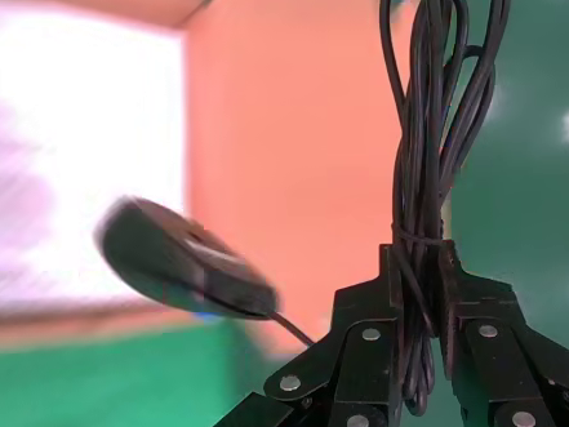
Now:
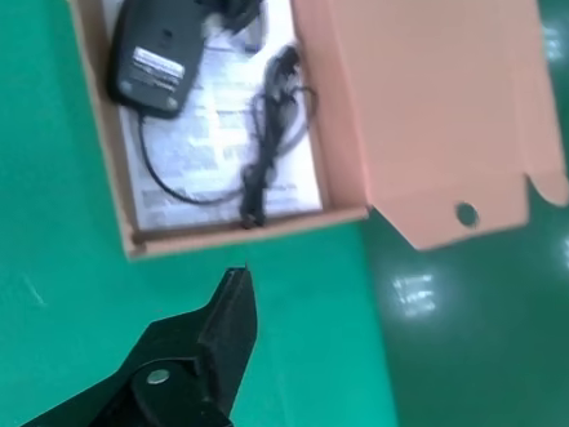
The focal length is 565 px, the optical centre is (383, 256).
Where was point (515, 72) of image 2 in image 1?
hidden
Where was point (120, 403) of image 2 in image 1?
on the gripper
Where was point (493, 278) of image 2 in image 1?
hidden
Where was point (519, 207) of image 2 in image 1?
hidden
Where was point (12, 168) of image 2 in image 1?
out of view
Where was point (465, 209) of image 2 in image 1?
hidden
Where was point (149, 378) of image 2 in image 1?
on the gripper
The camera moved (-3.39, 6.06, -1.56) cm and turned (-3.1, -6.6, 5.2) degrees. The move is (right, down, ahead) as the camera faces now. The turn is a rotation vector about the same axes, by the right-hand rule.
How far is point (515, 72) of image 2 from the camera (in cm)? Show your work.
Same point in image 1: hidden, so can't triangulate
Depth ≈ 53.9 cm
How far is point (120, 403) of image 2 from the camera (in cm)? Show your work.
Same point in image 1: it moves with the camera, so can't triangulate
Depth ≈ 10.2 cm
